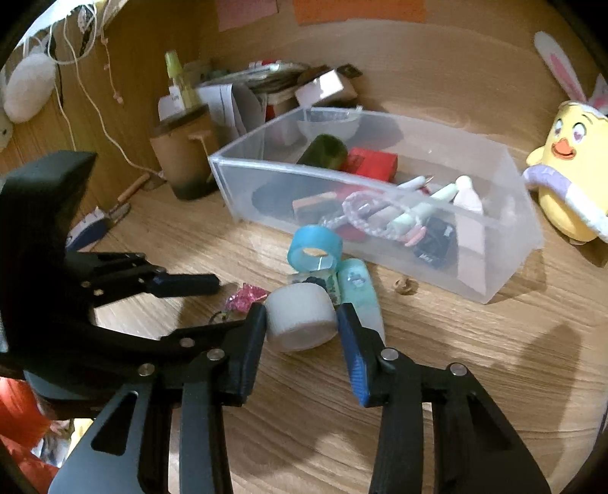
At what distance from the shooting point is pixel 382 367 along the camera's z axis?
0.071 m

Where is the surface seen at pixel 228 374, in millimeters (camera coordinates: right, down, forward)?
(-24, 42, 69)

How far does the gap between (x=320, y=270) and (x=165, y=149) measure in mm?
224

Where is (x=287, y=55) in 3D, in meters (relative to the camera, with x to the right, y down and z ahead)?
(-0.021, -0.324, 0.285)

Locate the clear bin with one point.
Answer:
(380, 182)

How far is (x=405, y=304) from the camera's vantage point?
0.472 ft

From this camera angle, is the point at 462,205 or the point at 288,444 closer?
the point at 288,444

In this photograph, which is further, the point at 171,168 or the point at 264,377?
the point at 171,168

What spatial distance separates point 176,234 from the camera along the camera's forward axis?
238 mm

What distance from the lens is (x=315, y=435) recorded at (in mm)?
97

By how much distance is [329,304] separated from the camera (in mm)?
120

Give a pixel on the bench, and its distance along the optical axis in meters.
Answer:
(437,361), 0.112 meters

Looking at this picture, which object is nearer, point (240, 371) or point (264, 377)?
point (240, 371)

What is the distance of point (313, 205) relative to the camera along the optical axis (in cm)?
15.9

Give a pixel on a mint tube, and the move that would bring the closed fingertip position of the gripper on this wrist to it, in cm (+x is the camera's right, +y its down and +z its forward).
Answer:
[359, 289], offset (3.7, -1.2, 1.5)

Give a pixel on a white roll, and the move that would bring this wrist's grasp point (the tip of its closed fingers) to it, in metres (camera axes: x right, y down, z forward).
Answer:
[300,319], offset (-0.001, -0.004, -0.020)

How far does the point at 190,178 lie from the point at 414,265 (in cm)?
25.7

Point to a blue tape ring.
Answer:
(315, 247)

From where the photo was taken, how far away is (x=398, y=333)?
0.131 m

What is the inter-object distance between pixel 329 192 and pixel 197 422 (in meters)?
0.135

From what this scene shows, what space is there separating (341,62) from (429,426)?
1.384 feet

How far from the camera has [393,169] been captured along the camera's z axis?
0.740ft
